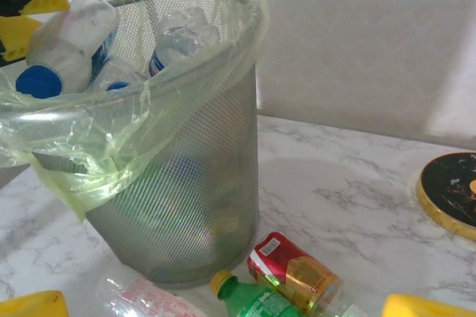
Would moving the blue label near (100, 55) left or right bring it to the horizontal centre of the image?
right
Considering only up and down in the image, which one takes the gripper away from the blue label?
down
